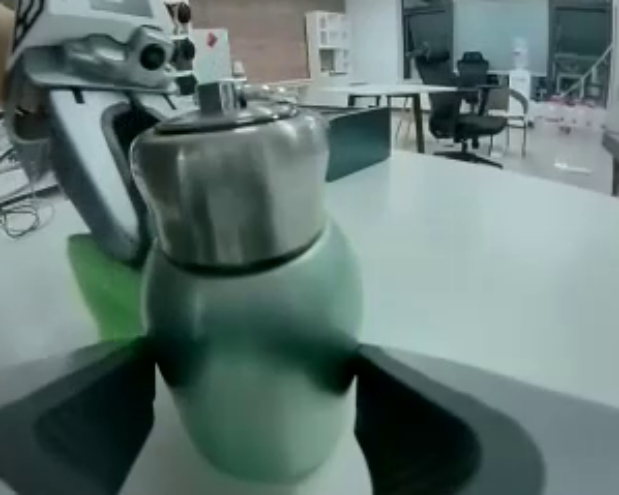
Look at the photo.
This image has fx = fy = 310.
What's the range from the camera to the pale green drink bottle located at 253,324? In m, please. 0.055 m.
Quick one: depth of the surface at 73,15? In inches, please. 3.9 in.
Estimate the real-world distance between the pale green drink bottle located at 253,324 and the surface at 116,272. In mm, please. 116 mm.
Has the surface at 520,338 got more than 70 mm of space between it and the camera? Yes.
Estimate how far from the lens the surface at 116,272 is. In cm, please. 13.6 cm.
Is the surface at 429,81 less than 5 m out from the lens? Yes.
